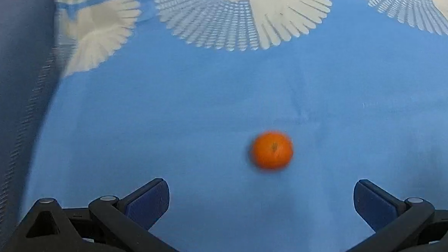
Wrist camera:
width of the orange seen at (272, 148) - 0.038 metres
depth reading for the orange seen at (272, 148) - 0.256 metres
